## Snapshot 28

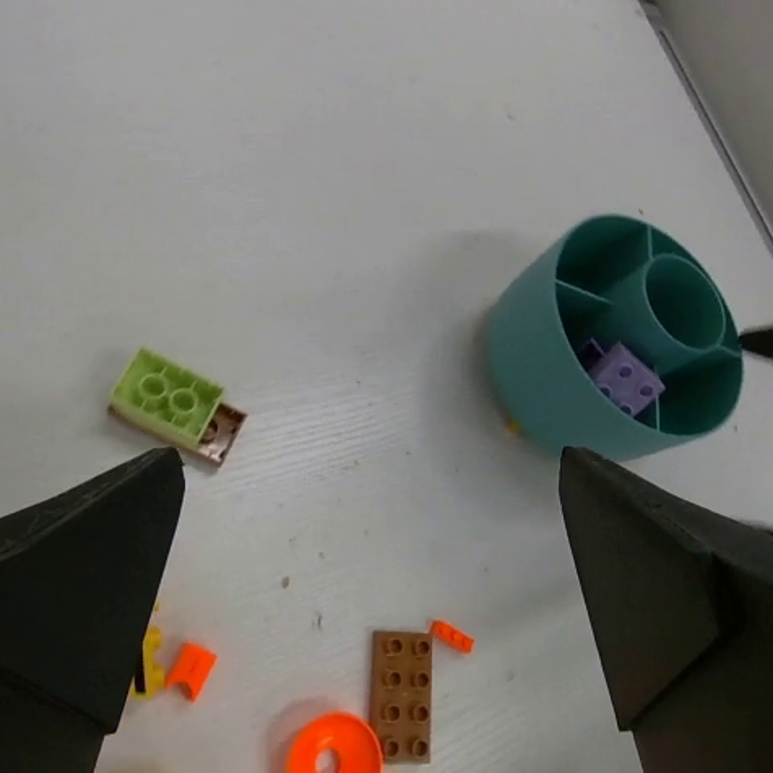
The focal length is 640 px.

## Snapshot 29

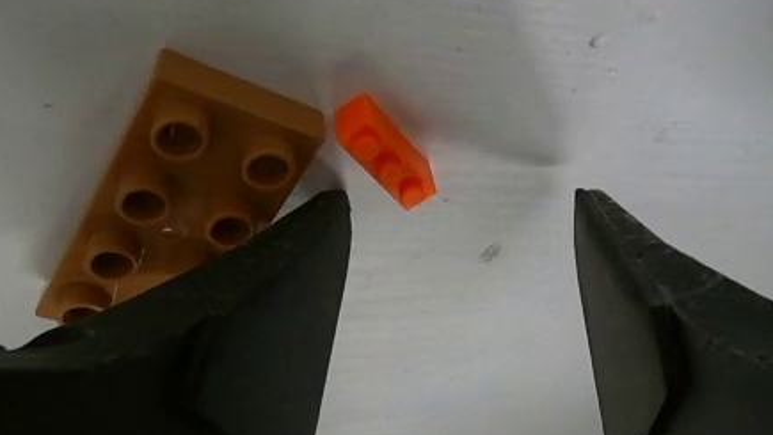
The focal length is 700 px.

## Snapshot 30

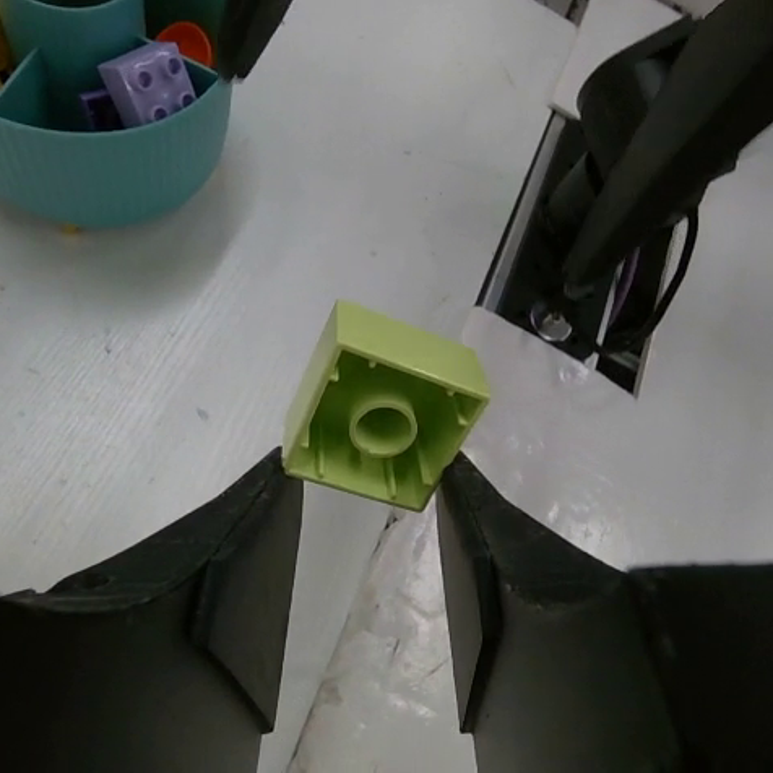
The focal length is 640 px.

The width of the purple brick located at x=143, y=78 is 3.8 centimeters.
